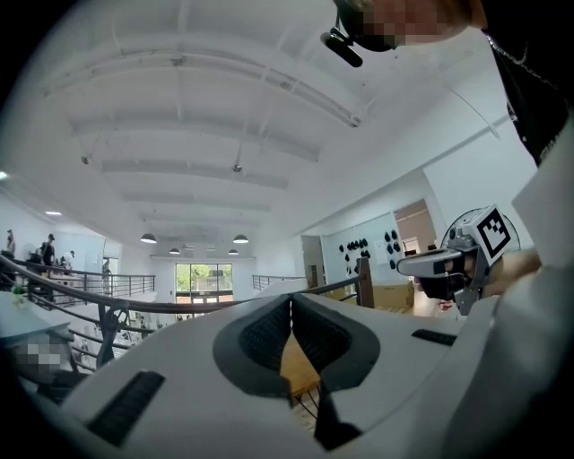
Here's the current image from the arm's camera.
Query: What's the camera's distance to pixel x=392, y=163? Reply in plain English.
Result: Pixel x=392, y=163 sits about 1.45 m away.
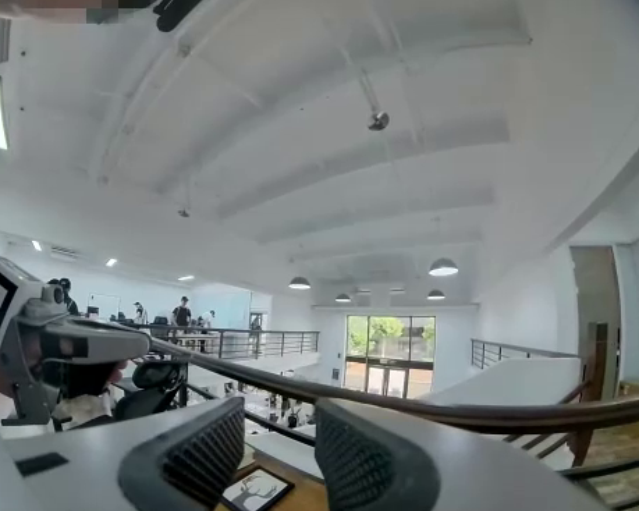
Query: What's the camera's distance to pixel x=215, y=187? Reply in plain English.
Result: Pixel x=215, y=187 sits about 3.66 m away.
